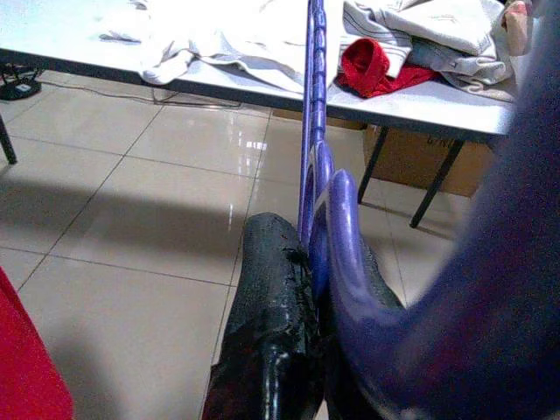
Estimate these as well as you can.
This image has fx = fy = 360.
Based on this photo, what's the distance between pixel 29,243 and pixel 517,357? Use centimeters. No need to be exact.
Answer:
128 centimeters or so.
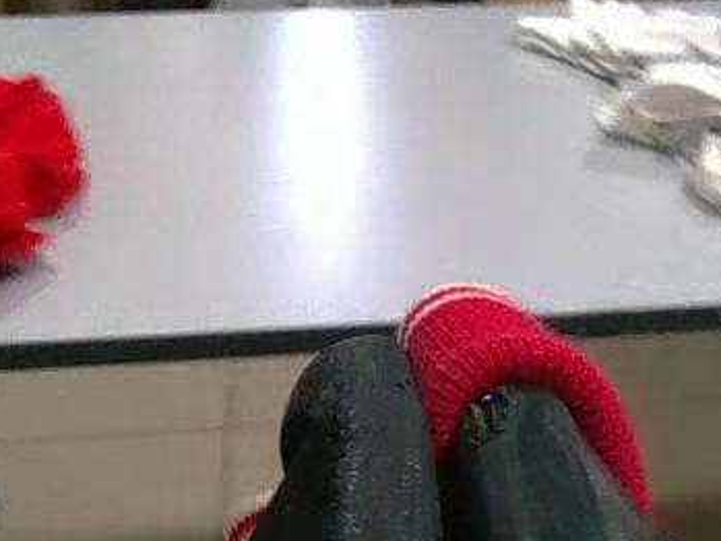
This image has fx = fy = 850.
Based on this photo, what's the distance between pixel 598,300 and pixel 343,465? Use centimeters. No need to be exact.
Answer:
36 centimeters or so.
